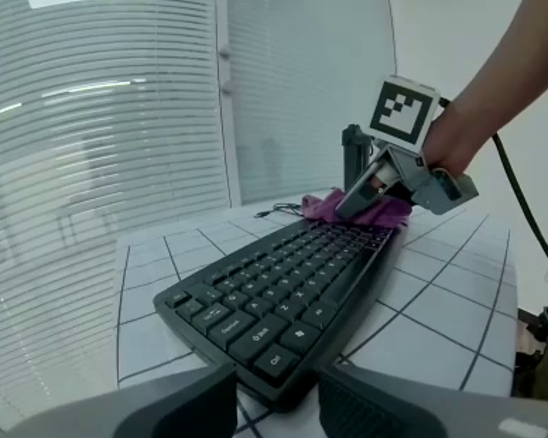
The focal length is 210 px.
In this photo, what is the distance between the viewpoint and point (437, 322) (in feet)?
0.421

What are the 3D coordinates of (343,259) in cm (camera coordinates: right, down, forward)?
(7.1, 3.9, 20.5)

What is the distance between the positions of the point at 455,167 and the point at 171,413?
30.8cm

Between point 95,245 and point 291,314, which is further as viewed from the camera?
point 95,245

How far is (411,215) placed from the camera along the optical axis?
1.426 feet

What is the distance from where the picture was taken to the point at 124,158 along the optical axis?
45.8cm

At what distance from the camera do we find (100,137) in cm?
41.7

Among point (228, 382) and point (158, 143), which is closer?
point (228, 382)

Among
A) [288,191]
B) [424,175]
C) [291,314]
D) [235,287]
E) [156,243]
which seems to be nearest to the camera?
[291,314]

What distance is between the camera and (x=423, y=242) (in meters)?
0.285

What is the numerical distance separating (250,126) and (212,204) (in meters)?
0.261

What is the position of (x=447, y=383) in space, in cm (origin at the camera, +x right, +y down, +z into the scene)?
(10.4, 9.3, 7.9)

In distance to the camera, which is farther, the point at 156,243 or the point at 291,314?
the point at 156,243

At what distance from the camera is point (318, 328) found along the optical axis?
12.0 centimetres

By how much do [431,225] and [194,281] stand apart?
42.7cm

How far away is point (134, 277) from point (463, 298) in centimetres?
37.5

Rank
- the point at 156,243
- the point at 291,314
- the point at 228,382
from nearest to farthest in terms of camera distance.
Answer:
the point at 228,382 < the point at 291,314 < the point at 156,243

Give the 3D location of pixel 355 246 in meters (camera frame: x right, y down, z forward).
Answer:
(0.094, 0.030, 0.234)

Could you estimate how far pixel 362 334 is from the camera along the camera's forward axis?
13.1 centimetres

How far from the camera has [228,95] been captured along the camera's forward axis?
0.563 m

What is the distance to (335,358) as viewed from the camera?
0.358 feet

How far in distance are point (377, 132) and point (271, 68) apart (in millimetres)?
590

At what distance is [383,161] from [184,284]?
0.814 ft
